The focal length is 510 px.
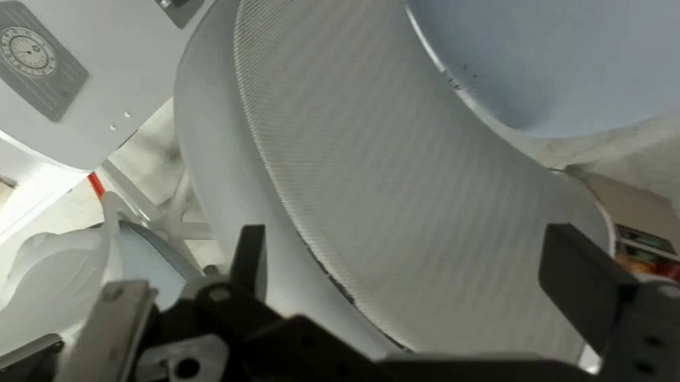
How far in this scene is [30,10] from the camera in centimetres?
51.3

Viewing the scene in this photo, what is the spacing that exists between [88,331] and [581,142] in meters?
1.343

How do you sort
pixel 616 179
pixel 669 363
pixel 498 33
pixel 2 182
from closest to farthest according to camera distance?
pixel 669 363 < pixel 2 182 < pixel 498 33 < pixel 616 179

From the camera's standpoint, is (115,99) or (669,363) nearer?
(669,363)

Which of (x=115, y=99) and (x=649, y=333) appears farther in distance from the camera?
(x=115, y=99)

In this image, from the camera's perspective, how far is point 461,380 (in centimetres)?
9.1

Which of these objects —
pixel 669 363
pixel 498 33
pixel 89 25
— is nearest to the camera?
pixel 669 363

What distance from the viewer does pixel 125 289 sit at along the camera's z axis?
11.2 centimetres

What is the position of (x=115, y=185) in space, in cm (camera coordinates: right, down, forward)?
(-66.5, -1.5, 147.4)

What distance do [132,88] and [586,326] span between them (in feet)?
1.889

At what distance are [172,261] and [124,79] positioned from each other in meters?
0.659

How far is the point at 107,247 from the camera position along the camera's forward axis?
1.018 metres

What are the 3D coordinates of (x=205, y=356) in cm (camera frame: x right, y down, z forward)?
(-2.9, 3.6, 10.8)

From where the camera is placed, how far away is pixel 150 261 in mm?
1155

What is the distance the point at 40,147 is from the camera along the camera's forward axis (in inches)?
18.20

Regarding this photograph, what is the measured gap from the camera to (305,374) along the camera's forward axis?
8.3cm

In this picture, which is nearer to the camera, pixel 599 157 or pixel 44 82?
pixel 44 82

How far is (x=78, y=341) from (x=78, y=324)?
873 millimetres

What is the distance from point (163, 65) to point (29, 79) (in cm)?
20.3

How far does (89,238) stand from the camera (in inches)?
41.15

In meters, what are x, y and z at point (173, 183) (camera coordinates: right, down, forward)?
(-0.527, -0.025, 1.586)

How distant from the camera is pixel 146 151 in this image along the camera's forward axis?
1534 mm

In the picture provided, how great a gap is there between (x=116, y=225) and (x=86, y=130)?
24.63 inches
